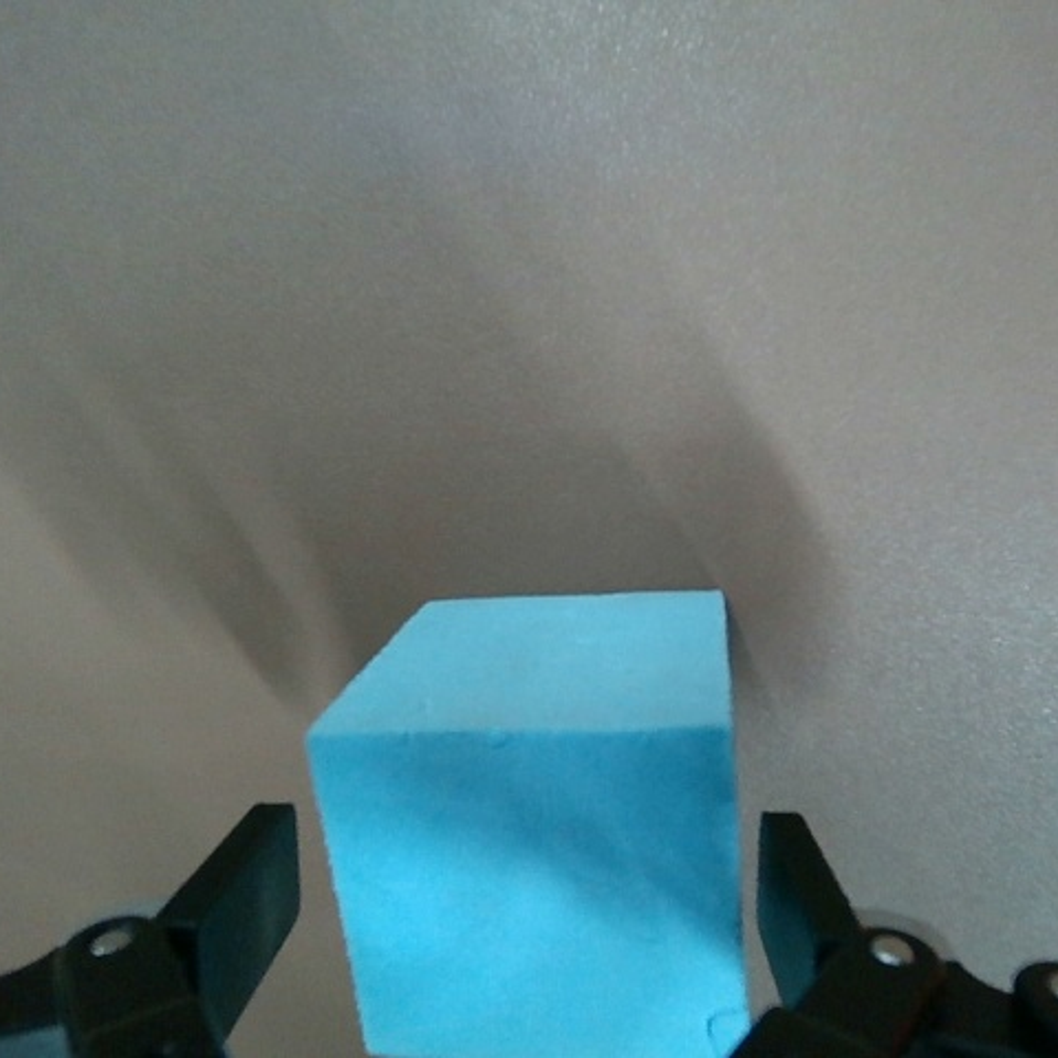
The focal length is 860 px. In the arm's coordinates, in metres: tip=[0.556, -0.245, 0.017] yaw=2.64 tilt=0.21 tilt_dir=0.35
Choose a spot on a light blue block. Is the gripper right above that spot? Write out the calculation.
Light blue block: at (523, 765)
Where the gripper would land: (528, 861)
Error right in the image ≈ 0.008 m
Error up in the image ≈ 0.041 m
Image right, in the arm's axes = (cos(yaw), sin(yaw)) = (cos(2.64), sin(2.64)) = (-0.877, 0.481)
Image up, in the arm's axes = (-sin(yaw), cos(yaw)) = (-0.481, -0.877)
Move = error right × image right + error up × image up = 0.008 × (-0.877, 0.481) + 0.041 × (-0.481, -0.877) = (-0.027, -0.032) m
Target = tip + move = (0.556, -0.245) + (-0.027, -0.032) = (0.529, -0.277) m
Distance to move = √((-0.027)² + (-0.032)²) = 0.042 m
Lined up (within 0.02 m)? 0.042 ≥ 0.02, so no
